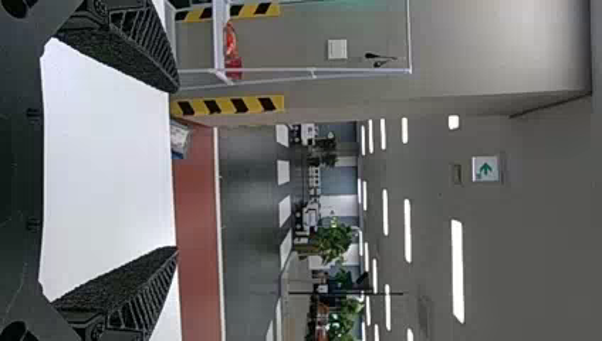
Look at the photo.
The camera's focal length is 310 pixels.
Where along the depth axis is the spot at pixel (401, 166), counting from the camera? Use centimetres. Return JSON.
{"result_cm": 666.4}
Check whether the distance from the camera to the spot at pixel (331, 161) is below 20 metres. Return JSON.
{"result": true}
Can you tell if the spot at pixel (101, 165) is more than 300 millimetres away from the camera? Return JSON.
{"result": true}
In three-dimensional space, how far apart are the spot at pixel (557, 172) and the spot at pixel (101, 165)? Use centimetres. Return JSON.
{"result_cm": 273.9}
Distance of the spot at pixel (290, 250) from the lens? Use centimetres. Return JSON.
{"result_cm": 812.1}
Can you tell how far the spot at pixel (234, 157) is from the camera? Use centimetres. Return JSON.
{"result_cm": 365.7}
